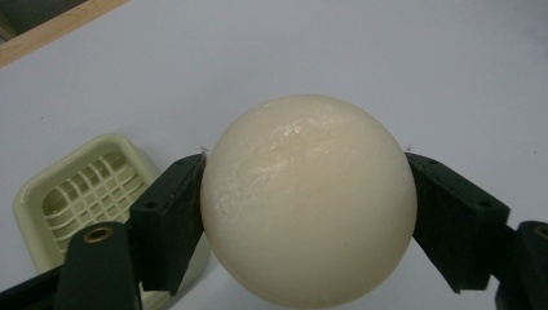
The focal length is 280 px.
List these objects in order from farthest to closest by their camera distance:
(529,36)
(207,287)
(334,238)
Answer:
1. (529,36)
2. (207,287)
3. (334,238)

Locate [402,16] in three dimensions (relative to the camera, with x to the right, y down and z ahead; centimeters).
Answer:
(13.2, -14.1, 28.3)

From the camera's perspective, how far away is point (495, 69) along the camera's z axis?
0.817ft

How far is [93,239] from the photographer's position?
0.062 meters

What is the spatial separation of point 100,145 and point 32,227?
0.066 metres

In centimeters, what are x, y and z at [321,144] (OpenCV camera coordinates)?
(1.3, -0.3, 7.6)

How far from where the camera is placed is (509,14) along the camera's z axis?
276 mm

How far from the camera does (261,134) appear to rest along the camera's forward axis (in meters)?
0.081

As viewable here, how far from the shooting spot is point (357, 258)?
0.071m

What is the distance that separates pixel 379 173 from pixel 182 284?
0.160m

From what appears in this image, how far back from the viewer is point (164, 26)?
0.968ft

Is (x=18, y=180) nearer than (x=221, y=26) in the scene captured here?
Yes

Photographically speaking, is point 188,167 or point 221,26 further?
point 221,26

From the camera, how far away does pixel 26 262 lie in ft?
0.657

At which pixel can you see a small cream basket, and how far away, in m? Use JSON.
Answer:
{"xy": [83, 194], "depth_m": 0.204}

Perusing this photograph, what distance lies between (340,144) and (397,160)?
0.019m

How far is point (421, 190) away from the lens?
3.31 inches
